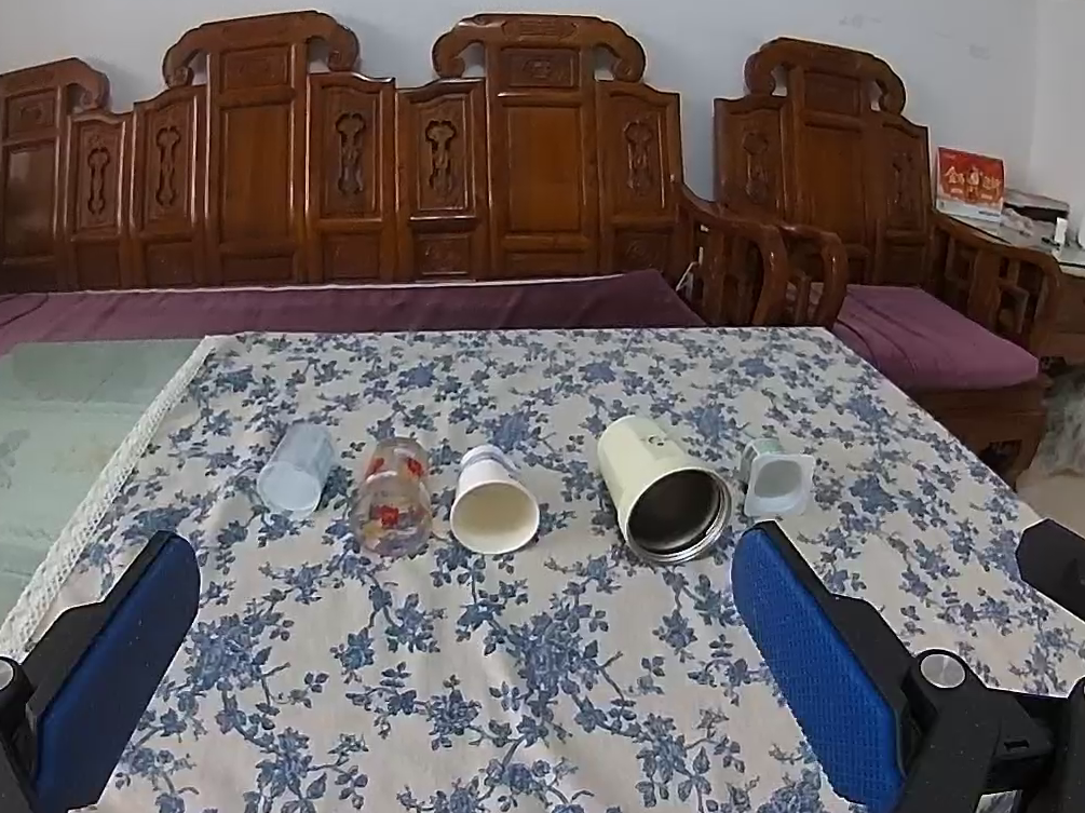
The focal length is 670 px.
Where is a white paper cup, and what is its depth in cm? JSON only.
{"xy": [496, 516], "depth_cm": 53.2}
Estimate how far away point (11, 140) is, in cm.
153.2
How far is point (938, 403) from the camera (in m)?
1.075
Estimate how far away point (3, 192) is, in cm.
156.2
